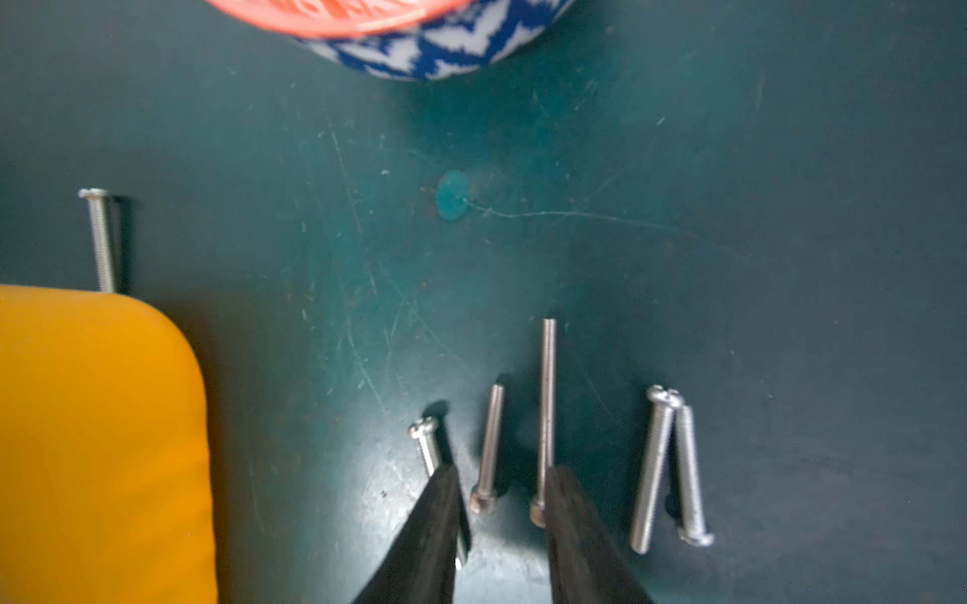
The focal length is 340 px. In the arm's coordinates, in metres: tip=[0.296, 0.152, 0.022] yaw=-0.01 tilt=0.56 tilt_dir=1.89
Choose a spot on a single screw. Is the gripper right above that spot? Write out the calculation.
Single screw: at (101, 240)
Spot straight below the gripper: (499, 474)
Offset right in the image: about -0.162 m
Offset up in the image: about 0.072 m
Image right, in the arm's axes = (cos(yaw), sin(yaw)) = (cos(-0.01), sin(-0.01)) = (1.000, -0.010)
Image up, in the arm's axes = (-sin(yaw), cos(yaw)) = (0.010, 1.000)
Move = offset right * image right + offset up * image up = -0.162 * (1.000, -0.010) + 0.072 * (0.010, 1.000) = (-0.161, 0.074) m
New position = tip + move = (0.296, 0.152) + (-0.161, 0.074) = (0.135, 0.226) m
Distance to move = sqrt((-0.161)^2 + 0.074^2) = 0.177 m
Lined up (within 0.02 m)? 0.177 >= 0.02, so no
